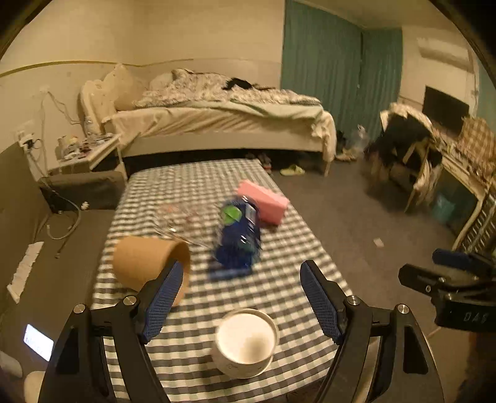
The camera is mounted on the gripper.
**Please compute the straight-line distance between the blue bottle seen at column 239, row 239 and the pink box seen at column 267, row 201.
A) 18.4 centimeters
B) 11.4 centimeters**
B) 11.4 centimeters

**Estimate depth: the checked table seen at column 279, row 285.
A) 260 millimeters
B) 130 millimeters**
A) 260 millimeters

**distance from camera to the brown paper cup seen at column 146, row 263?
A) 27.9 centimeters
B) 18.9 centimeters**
B) 18.9 centimeters

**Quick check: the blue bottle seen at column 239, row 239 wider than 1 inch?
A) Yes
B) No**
A) Yes

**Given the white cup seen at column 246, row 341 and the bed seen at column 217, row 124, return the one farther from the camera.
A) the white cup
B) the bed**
B) the bed

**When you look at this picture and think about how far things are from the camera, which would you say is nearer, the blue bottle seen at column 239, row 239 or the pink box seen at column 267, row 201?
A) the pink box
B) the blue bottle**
B) the blue bottle

